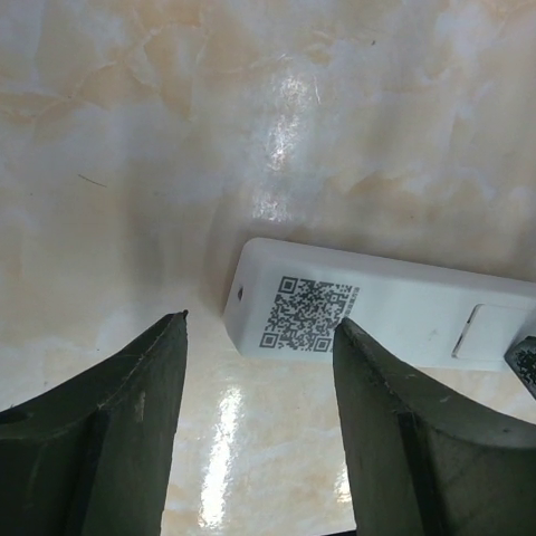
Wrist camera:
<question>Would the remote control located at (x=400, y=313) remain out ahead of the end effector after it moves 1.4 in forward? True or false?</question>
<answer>false</answer>
